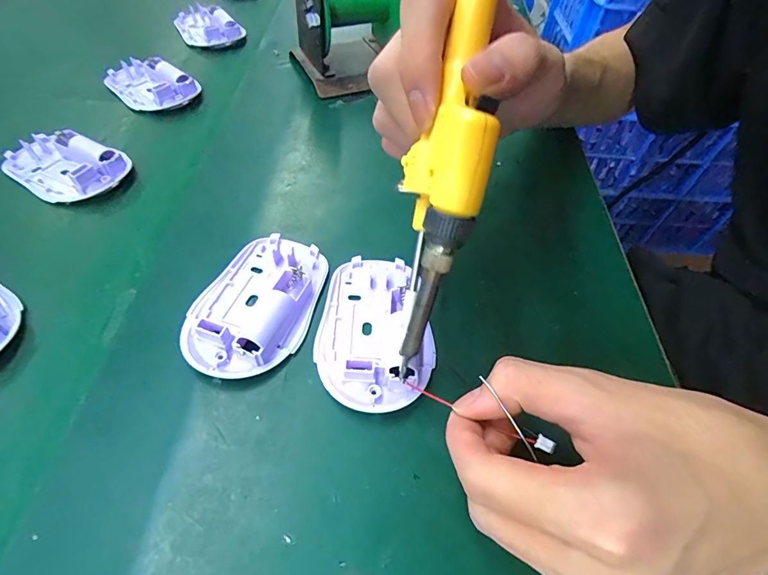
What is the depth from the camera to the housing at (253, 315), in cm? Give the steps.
Edges: (317, 246), (200, 372)
Physical span parallel to the image plane ~ 9.5 cm
Apparent span = sqrt((317 - 200)**2 + (372 - 246)**2) = 172 px
Focal length ~ 420 px
Depth = focal length * physical span / apparent span = 420 * 9.5 / 172 = 23.2 cm
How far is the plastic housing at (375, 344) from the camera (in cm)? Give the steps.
Edges: (376, 259), (376, 414)
Physical span parallel to the image plane ~ 8.4 cm
Apparent span = 414 - 259 = 155 px
Depth = focal length * physical span / apparent span = 420 * 8.4 / 155 = 22.8 cm
